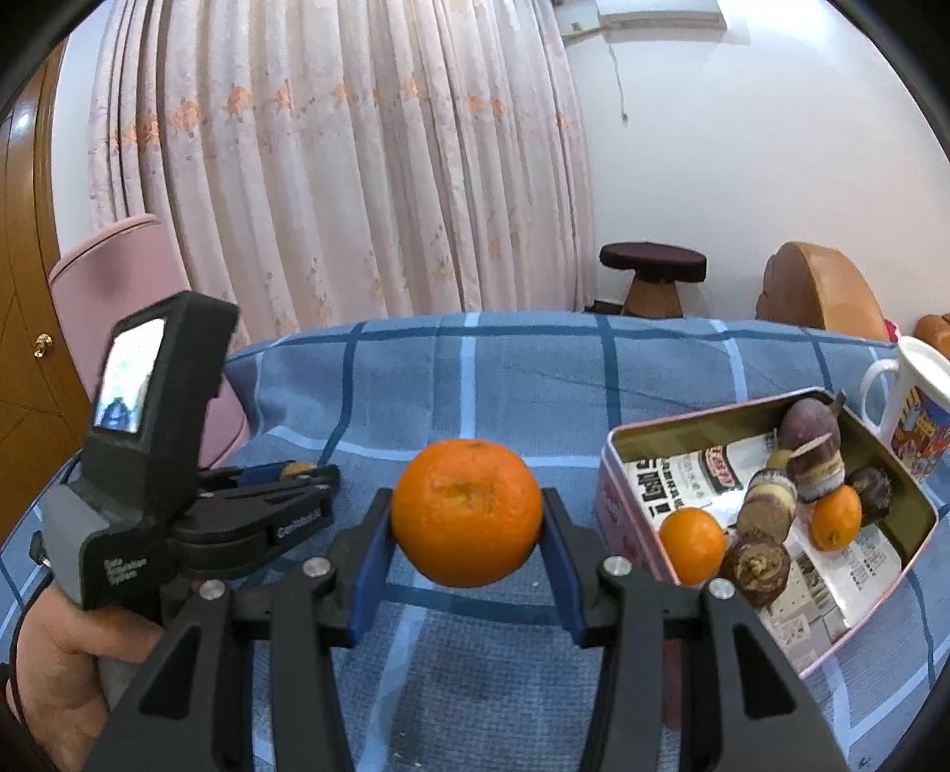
From the camera's view, relative to the blue checked cloth @ (460, 679), the pink tin box @ (628, 526) is on the right.
For the dark stool @ (661, 266) to get to the orange @ (466, 502), it must be dragged across the image to the left.
Pushing the pink tin box @ (628, 526) to the dark stool @ (661, 266) moves it, in depth from the camera, farther
For the pink tin box @ (628, 526) versus the blue checked cloth @ (460, 679) in the camera frame, the vertical direction is up.
the depth move for the dark stool @ (661, 266) to reach the orange @ (466, 502), relative to the camera, is closer
the on-screen vertical direction for getting the dark stool @ (661, 266) to the orange @ (466, 502) is down
